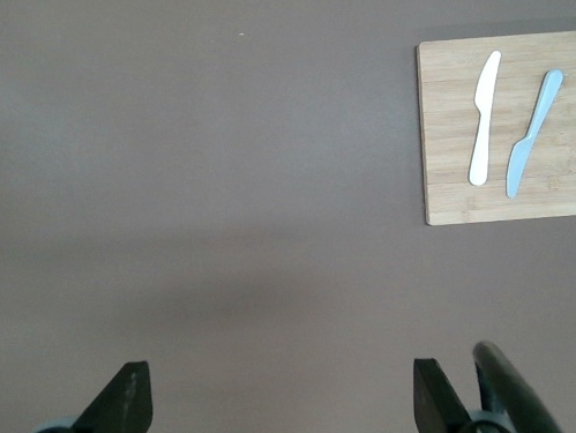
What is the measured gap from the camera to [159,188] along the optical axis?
60.8 cm

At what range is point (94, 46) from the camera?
23.32 inches

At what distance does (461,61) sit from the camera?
0.560 m

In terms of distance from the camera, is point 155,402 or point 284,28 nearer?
point 284,28

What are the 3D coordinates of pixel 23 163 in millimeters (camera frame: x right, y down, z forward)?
(-355, -72, 614)

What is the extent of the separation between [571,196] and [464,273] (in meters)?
0.174

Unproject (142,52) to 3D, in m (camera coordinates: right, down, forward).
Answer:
(-0.191, -0.216, 0.590)

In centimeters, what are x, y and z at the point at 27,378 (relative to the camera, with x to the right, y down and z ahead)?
(-36.4, 22.6, 64.5)

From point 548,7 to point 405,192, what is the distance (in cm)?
30.6

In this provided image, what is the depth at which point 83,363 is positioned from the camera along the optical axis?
25.14 inches

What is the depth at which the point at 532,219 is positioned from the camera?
586 millimetres

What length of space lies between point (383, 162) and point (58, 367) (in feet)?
1.746

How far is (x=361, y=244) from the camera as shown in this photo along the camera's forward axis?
60.1 cm

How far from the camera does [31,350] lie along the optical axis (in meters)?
0.641

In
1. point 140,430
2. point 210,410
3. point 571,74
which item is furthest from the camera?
point 210,410

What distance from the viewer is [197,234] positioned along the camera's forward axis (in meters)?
0.611

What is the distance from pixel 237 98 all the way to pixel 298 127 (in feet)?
0.293

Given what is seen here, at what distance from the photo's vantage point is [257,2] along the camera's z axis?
0.575m

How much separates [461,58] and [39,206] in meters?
0.594

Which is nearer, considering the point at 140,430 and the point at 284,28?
the point at 140,430

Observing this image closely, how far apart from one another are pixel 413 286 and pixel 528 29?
1.225 ft

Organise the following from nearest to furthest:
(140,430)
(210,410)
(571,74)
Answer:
(140,430), (571,74), (210,410)
